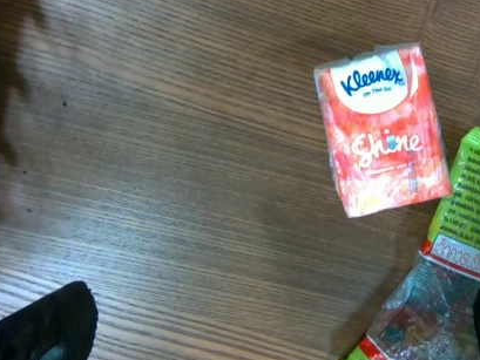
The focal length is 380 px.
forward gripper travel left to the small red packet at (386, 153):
9.3 cm
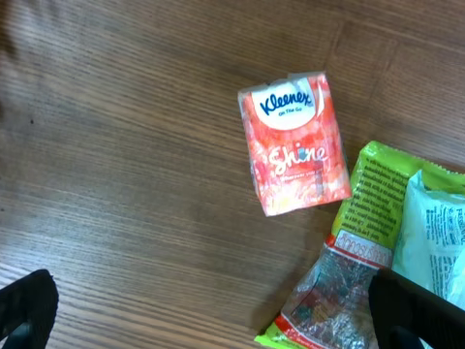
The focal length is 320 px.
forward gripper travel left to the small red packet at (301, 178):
9.1 cm
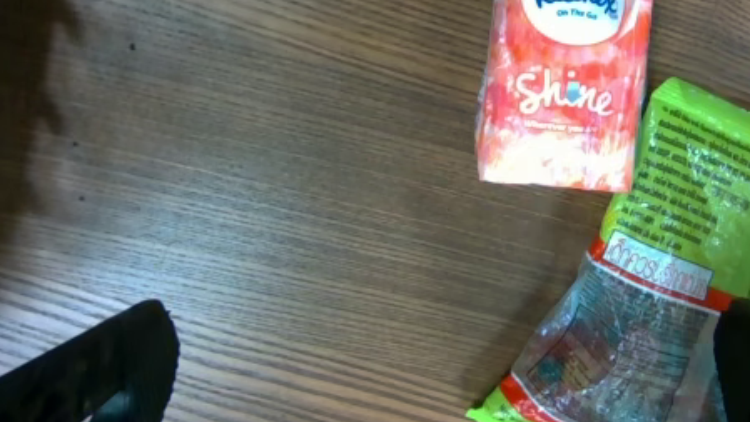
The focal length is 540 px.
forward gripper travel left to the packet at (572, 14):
9.9 cm
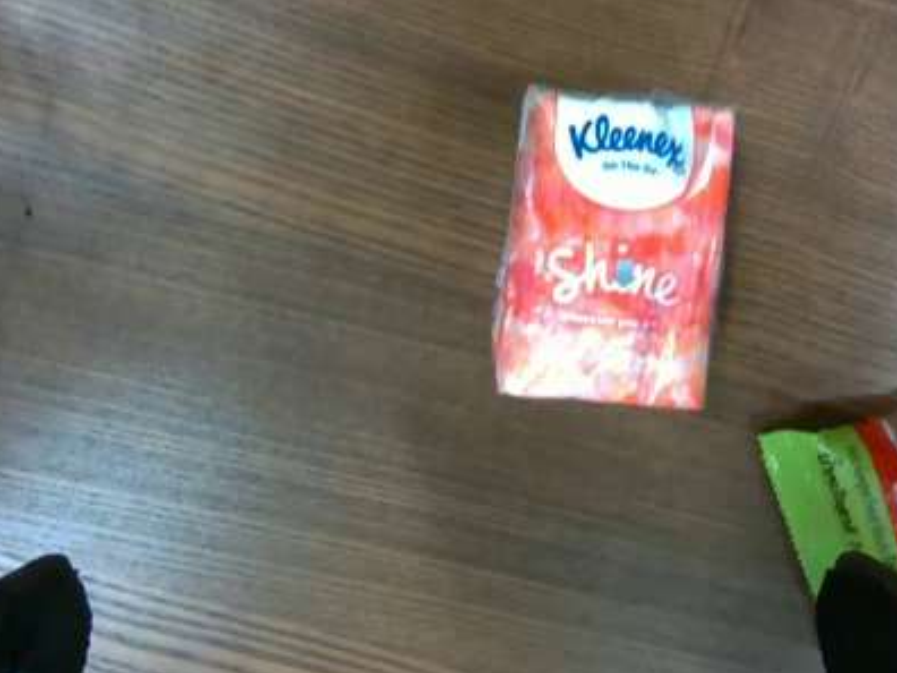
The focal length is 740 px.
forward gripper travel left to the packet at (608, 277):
9.4 cm
